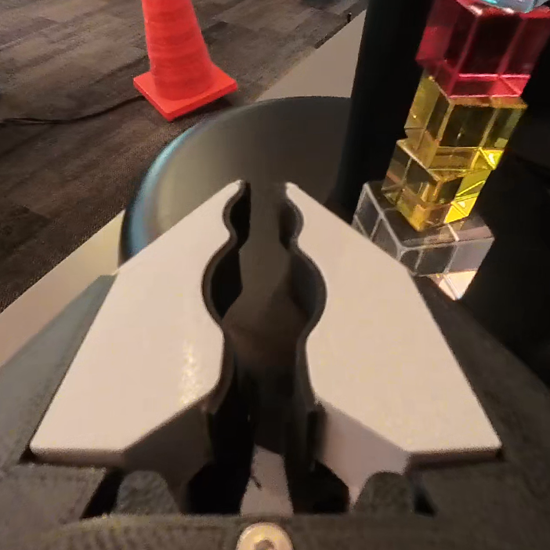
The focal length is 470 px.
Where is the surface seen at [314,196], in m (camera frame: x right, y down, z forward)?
(0.020, -0.042, 0.238)

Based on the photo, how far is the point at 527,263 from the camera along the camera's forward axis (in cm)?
22.2

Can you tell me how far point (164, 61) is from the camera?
150.9 centimetres

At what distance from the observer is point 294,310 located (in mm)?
191

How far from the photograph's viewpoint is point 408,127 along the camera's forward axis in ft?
0.525

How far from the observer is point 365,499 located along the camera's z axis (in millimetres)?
61

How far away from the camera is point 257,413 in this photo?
0.182 m

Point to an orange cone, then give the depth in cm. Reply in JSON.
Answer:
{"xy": [172, 4], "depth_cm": 138.4}

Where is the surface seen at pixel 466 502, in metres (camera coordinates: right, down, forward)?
(0.024, 0.028, 0.062)

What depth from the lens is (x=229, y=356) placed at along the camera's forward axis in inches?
3.12

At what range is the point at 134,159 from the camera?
1.429 meters

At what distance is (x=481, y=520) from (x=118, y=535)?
4.3cm
